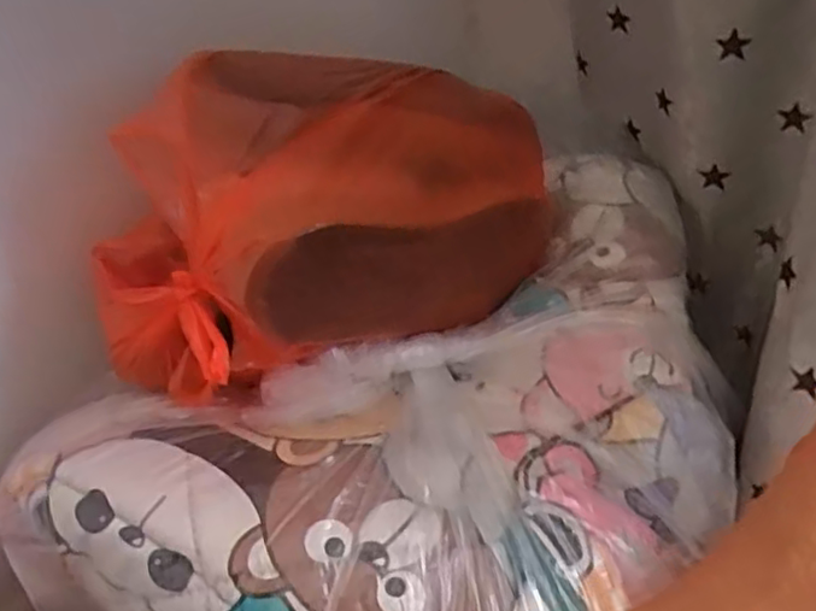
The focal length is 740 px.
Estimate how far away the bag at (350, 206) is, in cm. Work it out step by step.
Endpoints: (97, 246), (548, 243)
Real size: about 26.9 cm
Size in pixels = sqrt((548 - 97)^2 + (246 - 243)^2) = 451 px
Distance = focal length * real size / size in pixels = 740 * 26.9 / 451 = 44.1 cm
